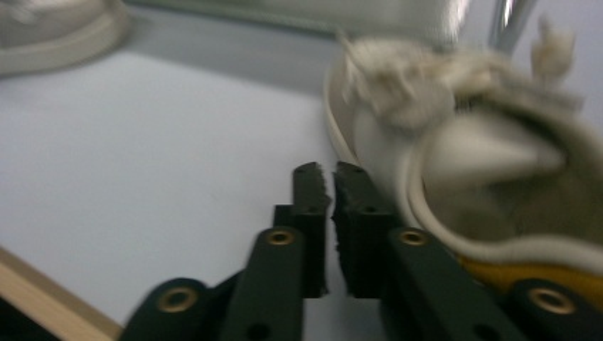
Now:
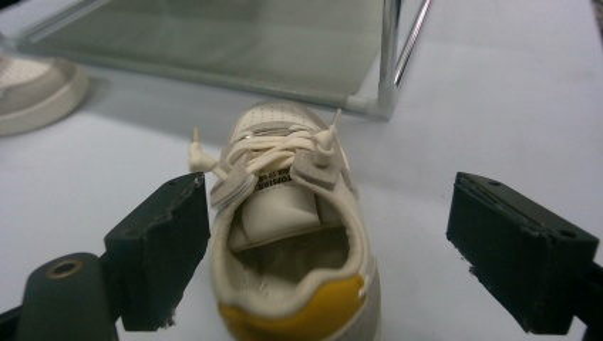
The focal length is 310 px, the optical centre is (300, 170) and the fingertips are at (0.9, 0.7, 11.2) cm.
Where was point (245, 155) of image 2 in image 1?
[421, 70]
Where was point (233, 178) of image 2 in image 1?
[427, 95]
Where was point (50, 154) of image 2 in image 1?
[91, 94]
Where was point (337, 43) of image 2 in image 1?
out of view
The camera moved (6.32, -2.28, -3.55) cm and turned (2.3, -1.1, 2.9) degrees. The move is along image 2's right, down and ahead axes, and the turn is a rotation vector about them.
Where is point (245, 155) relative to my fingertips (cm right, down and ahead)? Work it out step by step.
In image 1: (421, 70)
Lens distortion: small
Without the rotation = (421, 70) rotated by (-2.3, 1.1, -2.9) degrees = (421, 77)
Parallax in x = 421 - 245 = 176 px
Pixels from centre = 421 - 300 = 121 px
Depth = (focal length * move right - pixels from centre * move ahead) / parallax = (310 * 6.32 - 121 * (-3.55)) / 176 = (1959.2 - (-429.55)) / 176 = 2388.75 / 176 = 13.6 cm
Right of the camera = (x - centre x) * depth / focal length = (245 - 300) * 13.6 / 310 = -2.4 cm
Down from the camera = (y - centre y) * depth / focal length = (155 - 170) * 13.6 / 310 = -0.7 cm
From the fingertips = (right, down, depth) - fingertips = (-2.4, -0.7, 13.6) - (0.9, 0.7, 11.2) = (-3.3, -1.4, 2.4) cm
Is that point where the fingertips would close? no
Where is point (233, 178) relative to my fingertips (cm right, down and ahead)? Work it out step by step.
In image 1: (427, 95)
Lens distortion: small
Without the rotation = (427, 95) rotated by (-2.3, 1.1, -2.9) degrees = (429, 101)
Parallax in x = 429 - 233 = 196 px
Pixels from centre = 429 - 300 = 129 px
Depth = (focal length * move right - pixels from centre * move ahead) / parallax = (310 * 6.32 - 129 * (-3.55)) / 196 = (1959.2 - (-457.95)) / 196 = 2417.15 / 196 = 12.3 cm
Right of the camera = (x - centre x) * depth / focal length = (233 - 300) * 12.3 / 310 = -2.7 cm
Down from the camera = (y - centre y) * depth / focal length = (178 - 170) * 12.3 / 310 = 0.3 cm
From the fingertips = (right, down, depth) - fingertips = (-2.7, 0.3, 12.3) - (0.9, 0.7, 11.2) = (-3.6, -0.4, 1.1) cm
Is that point where the fingertips would close? maybe
